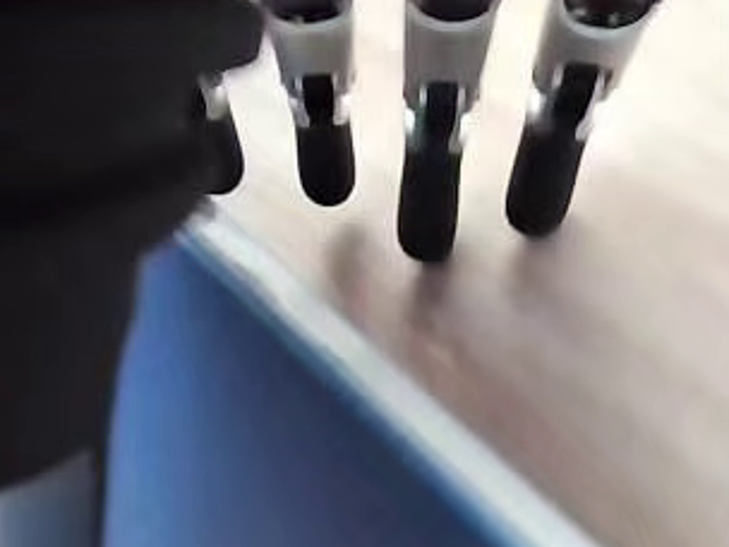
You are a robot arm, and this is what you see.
Query: From this vantage point, how far off is pixel (188, 387)? Use a full sentence.
Result: The depth of pixel (188, 387) is 138 mm.
Query: Need to know how much deeper pixel (687, 505) is than pixel (118, 358). Use a full sentence.
Result: Pixel (687, 505) is farther from the camera than pixel (118, 358) by 51 mm.
Query: What depth would a depth sensor at the camera report for pixel (562, 485)? Use a full sentence.
Result: Along the camera's viewing axis, pixel (562, 485) is 130 mm out.
